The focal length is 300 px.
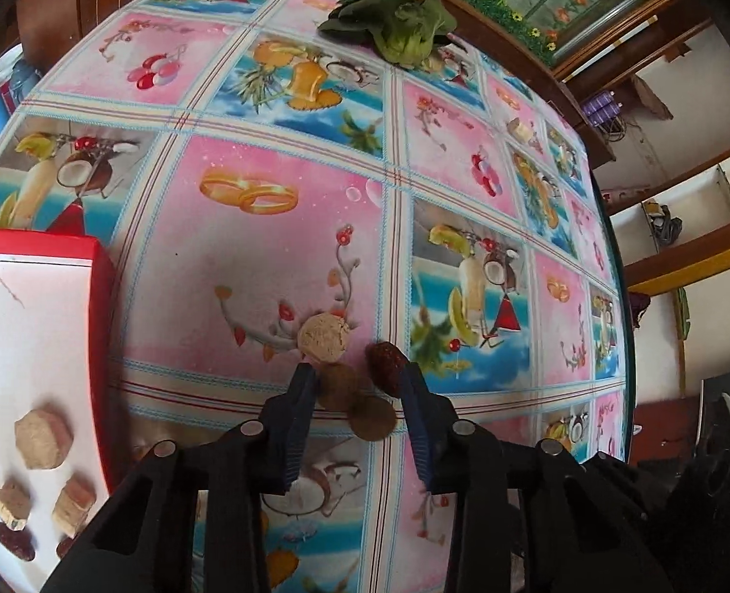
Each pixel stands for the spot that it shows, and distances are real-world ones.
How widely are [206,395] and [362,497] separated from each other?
94 millimetres

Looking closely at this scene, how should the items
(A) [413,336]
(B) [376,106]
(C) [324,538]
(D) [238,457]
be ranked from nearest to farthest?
1. (D) [238,457]
2. (C) [324,538]
3. (A) [413,336]
4. (B) [376,106]

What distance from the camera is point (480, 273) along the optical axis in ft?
0.675

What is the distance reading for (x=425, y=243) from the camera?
0.187m

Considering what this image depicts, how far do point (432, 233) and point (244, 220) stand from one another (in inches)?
4.65

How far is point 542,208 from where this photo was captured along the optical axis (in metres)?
0.288

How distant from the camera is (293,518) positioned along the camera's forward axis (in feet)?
0.370

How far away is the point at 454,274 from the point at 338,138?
119 mm

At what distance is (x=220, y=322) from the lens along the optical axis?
0.123 m

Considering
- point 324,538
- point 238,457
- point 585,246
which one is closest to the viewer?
point 238,457

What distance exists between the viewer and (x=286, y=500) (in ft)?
0.375

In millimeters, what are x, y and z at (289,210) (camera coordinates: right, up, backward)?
(-40, 46, -151)

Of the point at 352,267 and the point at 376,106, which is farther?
the point at 376,106

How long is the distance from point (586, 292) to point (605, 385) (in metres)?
0.131

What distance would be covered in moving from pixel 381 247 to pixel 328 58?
0.606 ft

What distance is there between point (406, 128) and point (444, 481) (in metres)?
0.235

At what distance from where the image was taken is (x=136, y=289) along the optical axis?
10.7cm

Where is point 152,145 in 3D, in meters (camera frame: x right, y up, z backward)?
(-0.119, 0.085, -0.121)

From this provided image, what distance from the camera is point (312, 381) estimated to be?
113 mm

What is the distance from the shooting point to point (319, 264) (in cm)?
15.1

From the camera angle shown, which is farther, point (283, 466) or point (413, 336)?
point (413, 336)

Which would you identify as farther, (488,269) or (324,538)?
(488,269)

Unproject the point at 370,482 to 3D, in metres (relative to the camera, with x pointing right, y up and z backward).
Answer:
(0.004, -0.097, -0.134)
